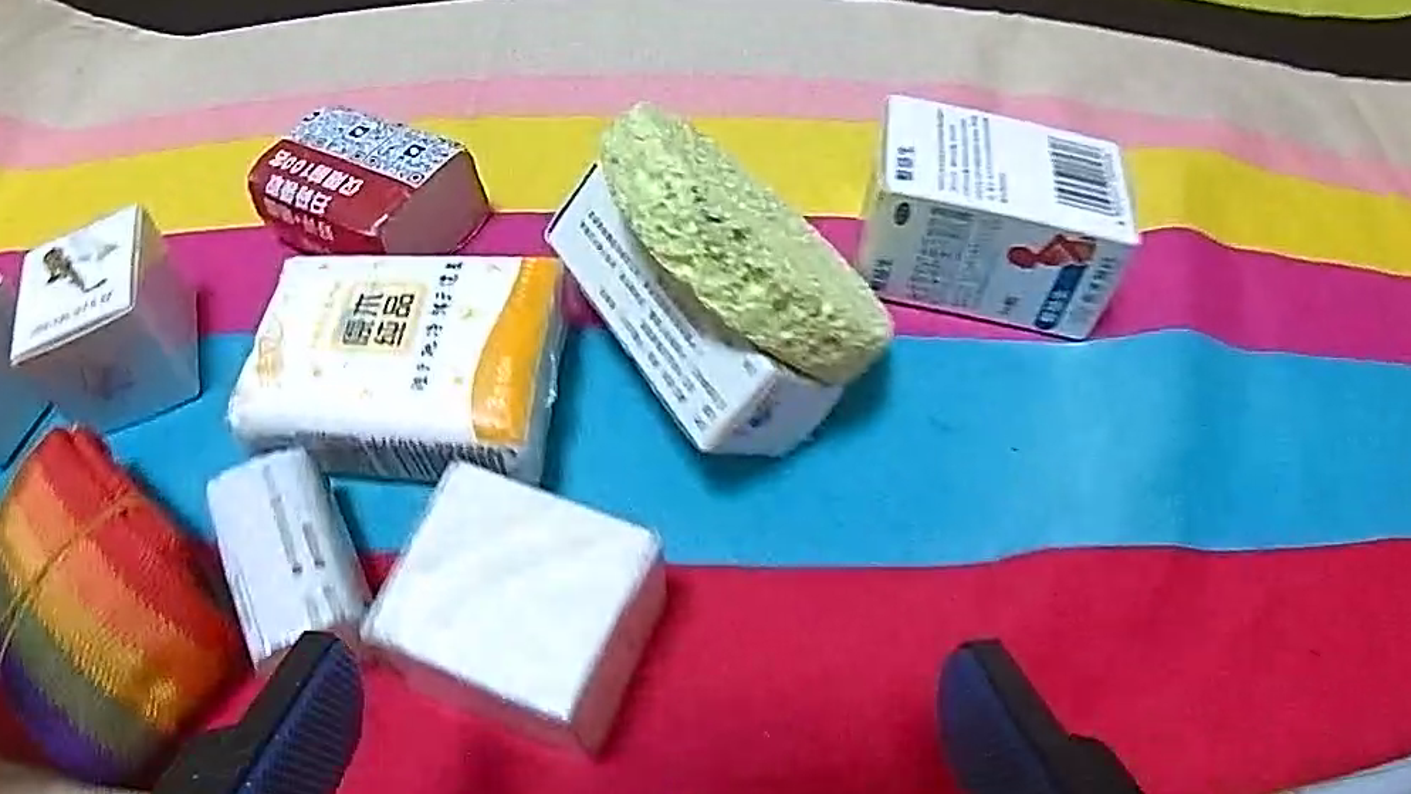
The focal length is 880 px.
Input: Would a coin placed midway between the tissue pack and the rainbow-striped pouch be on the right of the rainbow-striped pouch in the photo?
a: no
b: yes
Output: b
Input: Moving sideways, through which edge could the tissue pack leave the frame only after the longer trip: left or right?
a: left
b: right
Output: b
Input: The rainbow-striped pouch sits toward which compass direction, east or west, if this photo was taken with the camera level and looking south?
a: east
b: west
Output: a
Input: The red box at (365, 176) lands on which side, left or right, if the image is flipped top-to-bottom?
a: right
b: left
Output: b
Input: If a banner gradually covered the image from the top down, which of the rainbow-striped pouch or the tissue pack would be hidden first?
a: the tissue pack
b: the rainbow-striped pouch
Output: a
